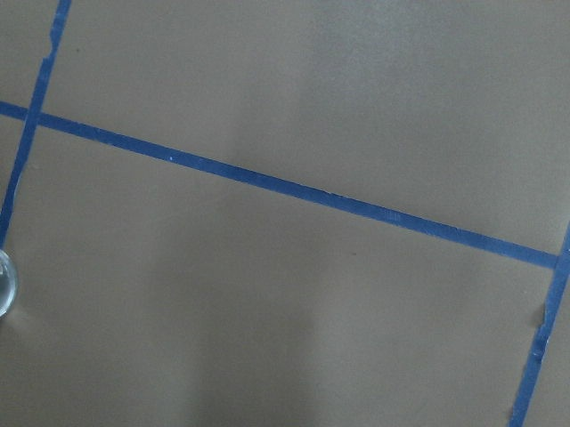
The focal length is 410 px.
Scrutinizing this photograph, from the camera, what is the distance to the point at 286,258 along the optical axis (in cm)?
29.9

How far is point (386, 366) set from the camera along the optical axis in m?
0.294

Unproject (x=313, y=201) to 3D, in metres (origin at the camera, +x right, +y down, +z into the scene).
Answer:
(0.020, -0.008, 0.298)

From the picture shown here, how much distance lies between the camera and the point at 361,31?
29.4cm

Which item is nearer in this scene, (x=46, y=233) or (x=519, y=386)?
(x=519, y=386)

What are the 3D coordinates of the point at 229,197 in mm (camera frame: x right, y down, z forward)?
(-42, -11, 302)

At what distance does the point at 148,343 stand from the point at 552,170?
31.5cm

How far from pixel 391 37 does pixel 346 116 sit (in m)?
0.064

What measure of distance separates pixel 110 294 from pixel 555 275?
0.320 meters

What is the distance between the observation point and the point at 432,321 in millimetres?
292

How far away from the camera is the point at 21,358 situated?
31.5 centimetres

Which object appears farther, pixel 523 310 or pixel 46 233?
pixel 46 233

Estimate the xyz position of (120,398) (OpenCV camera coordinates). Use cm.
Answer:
(-12.4, 14.0, 30.9)

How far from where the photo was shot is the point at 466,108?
0.948 feet

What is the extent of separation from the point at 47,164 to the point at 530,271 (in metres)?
0.361

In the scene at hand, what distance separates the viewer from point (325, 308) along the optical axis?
0.975ft

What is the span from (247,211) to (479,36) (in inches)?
8.08

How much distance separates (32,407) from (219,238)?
0.196 m

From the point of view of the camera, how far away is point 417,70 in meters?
0.291

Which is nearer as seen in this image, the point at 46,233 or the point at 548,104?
the point at 548,104

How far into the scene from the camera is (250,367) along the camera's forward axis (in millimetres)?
302
